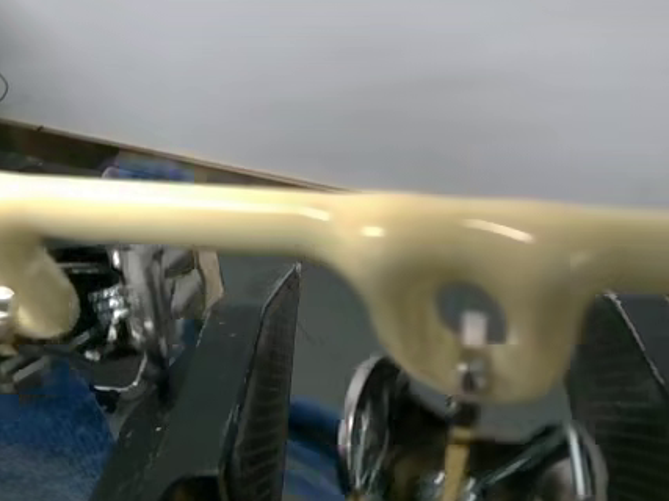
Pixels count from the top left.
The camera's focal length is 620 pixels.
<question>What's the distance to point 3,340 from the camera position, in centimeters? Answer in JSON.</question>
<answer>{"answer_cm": 8.1}</answer>
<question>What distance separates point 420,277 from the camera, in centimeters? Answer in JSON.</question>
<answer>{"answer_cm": 6.4}</answer>
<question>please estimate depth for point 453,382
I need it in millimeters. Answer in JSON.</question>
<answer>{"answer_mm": 75}</answer>
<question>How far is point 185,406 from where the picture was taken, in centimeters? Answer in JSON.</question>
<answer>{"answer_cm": 6.8}</answer>
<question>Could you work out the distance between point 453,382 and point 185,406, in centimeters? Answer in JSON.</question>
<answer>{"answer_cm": 3.1}</answer>
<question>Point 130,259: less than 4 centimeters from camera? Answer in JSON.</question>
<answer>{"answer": false}</answer>
